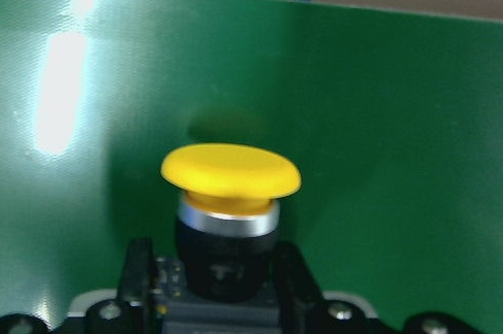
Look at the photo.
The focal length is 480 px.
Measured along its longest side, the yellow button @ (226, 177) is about 43 mm.
